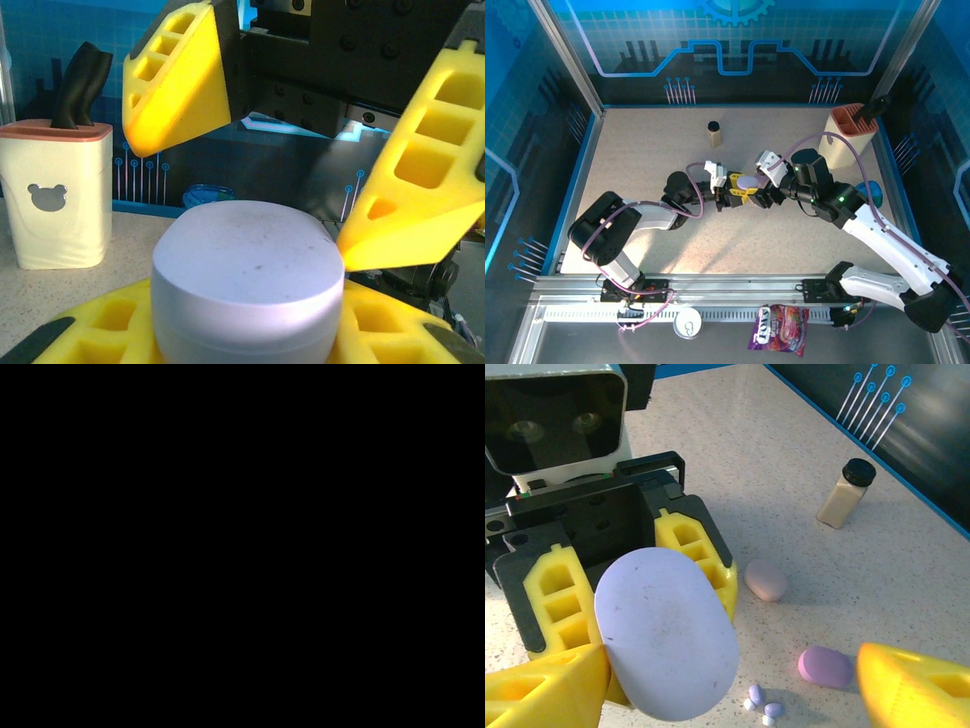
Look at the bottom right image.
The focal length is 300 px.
For the TCP to aim directly at the purple case @ (826,665), the required in-plane correction is 4.2 in right and 7.5 in down.
To center on the spice bottle @ (847,493), the arm must translate right.
To line up with the lavender charging case @ (667,632), the gripper must shift left.
The remaining forward travel before the fingers are even with the pink case @ (766,579) is 10.1 in.
